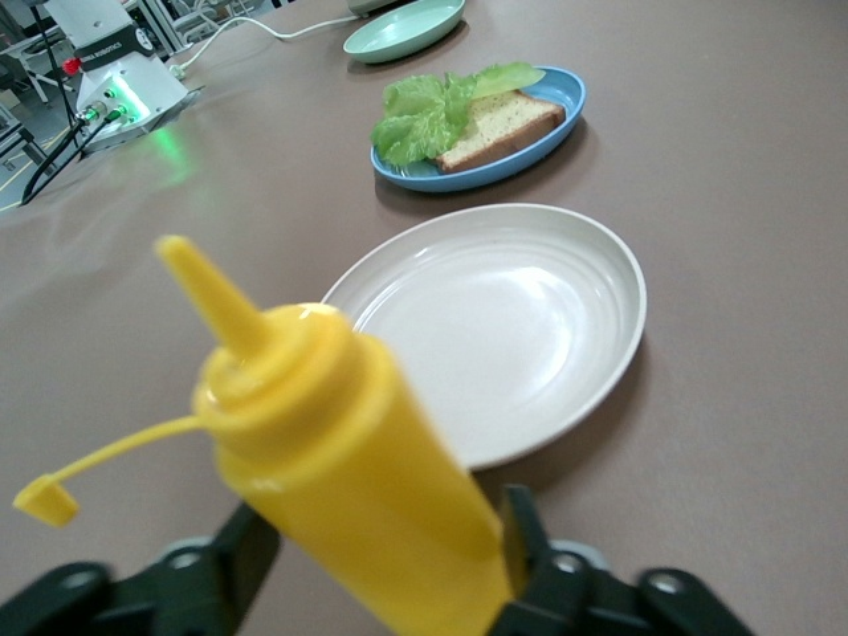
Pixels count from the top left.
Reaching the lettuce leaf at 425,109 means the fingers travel one inch to the right, nine inches up and fourteen inches forward.
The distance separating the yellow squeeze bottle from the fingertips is three inches.
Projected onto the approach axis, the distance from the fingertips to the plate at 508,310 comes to six inches.
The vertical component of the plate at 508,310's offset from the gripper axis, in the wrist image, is two inches up.
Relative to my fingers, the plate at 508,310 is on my right.
